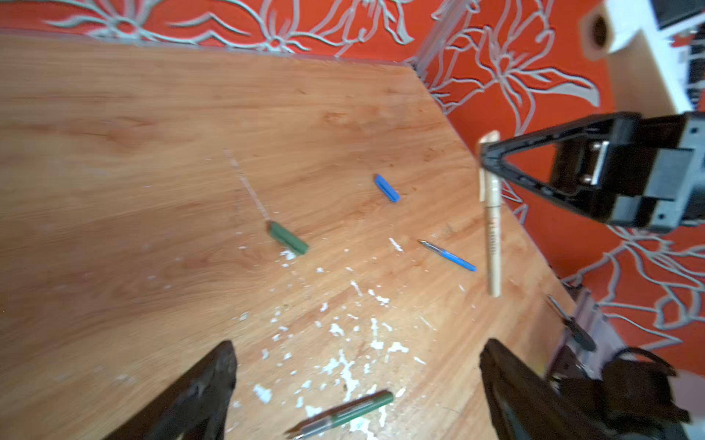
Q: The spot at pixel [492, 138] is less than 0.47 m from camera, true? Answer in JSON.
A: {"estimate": true}
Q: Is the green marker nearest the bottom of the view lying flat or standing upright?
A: Lying flat
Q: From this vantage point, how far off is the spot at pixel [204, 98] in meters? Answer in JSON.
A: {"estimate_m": 0.375}
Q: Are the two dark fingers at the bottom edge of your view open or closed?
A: Open, spread apart
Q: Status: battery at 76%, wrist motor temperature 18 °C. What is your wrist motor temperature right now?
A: My wrist motor temperature is 18 °C.
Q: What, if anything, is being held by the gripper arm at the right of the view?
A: It is holding a slim white, pen-like object.
